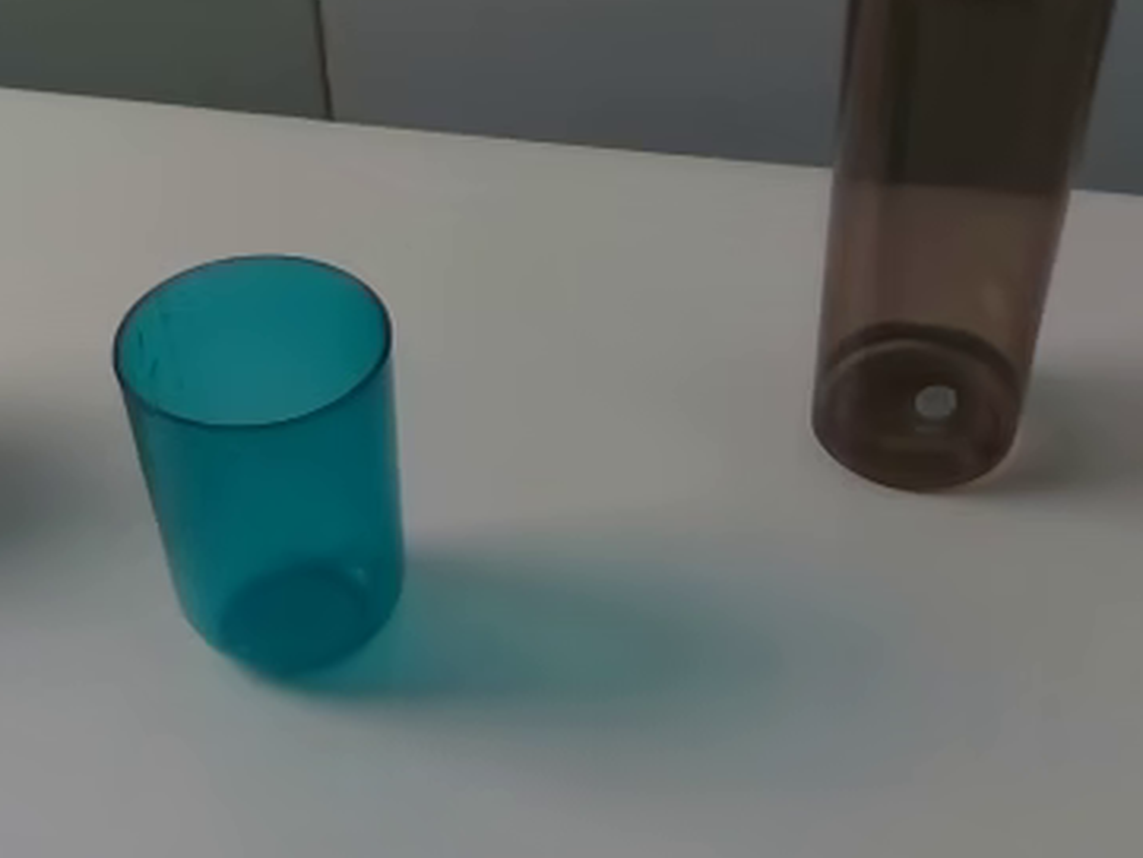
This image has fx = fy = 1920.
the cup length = 113mm
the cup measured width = 66mm
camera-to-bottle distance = 507mm
